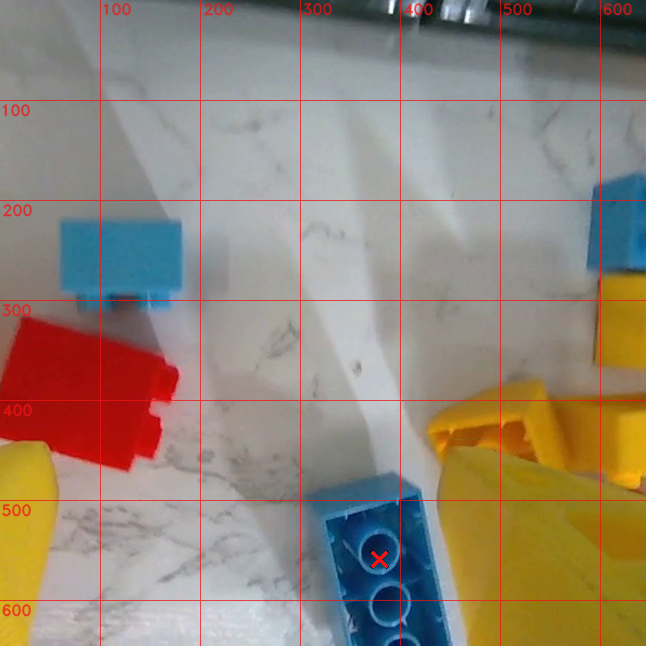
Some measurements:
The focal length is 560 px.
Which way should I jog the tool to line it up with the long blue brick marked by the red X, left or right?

Right.

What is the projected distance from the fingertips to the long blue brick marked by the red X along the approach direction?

Around 1.5 inches.

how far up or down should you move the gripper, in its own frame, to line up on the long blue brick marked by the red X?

Down 3.0 inches.

